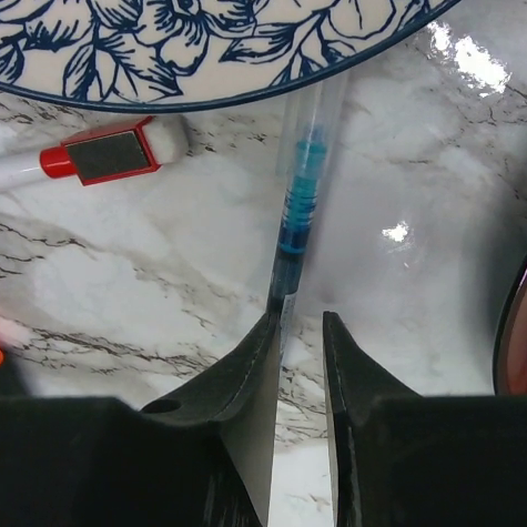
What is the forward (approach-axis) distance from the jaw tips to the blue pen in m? Counting only the direction the gripper points, the blue pen is ahead of the jaw tips by 0.027 m.
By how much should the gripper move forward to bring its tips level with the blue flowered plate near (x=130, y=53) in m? The remaining forward travel before the fingers are even with the blue flowered plate is 0.017 m.
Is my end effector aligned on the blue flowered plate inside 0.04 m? No
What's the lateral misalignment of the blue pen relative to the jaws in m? The lateral shift required before the jaws line up with the blue pen is 0.004 m to the right.
